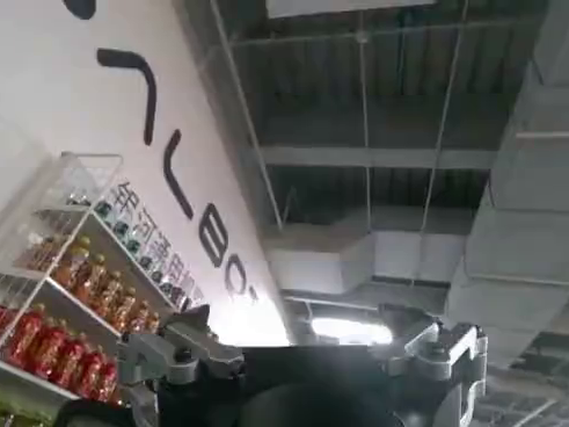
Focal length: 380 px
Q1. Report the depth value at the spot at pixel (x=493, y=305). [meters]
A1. 1.05 meters.

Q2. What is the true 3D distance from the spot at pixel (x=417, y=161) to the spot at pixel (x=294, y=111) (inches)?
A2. 13 inches.

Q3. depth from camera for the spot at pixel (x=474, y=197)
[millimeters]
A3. 1128 millimeters.

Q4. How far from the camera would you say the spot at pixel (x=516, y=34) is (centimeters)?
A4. 81 centimeters.

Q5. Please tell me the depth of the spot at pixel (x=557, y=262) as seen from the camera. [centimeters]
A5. 82 centimeters.

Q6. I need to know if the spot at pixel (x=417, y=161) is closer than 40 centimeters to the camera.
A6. No.

